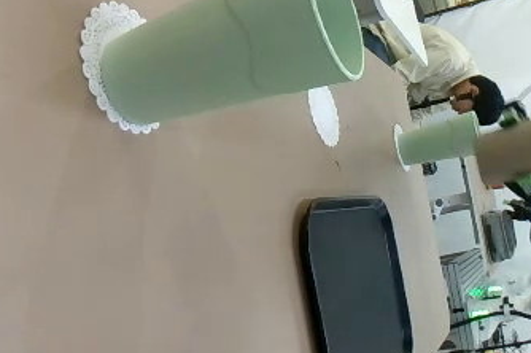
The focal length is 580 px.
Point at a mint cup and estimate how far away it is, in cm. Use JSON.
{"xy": [279, 32], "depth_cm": 30.6}
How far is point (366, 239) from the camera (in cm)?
79.2
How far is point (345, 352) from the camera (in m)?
0.641
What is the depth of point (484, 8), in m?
3.558
